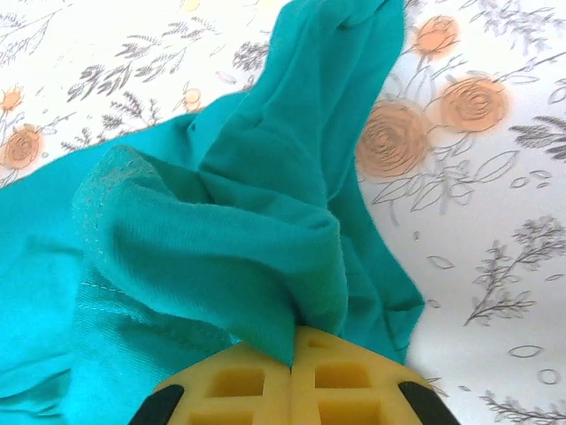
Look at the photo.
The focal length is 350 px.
Relative to the camera, the surface at (x=173, y=97) is deeper than the surface at (x=164, y=293) by 4.9 inches.
The surface at (x=174, y=259) and the surface at (x=406, y=154) sit about 4.8 inches from each other.
Relative to the camera, the surface at (x=509, y=23) sits at a depth of 6.2 inches.
The straight-line distance between the surface at (x=337, y=166) and the surface at (x=173, y=97) is 4.2 inches.
As far as I can tell, the surface at (x=406, y=154) is 6.2 inches from the camera.
Between the surface at (x=195, y=119) and the surface at (x=164, y=293), the distance is 5.2 inches.
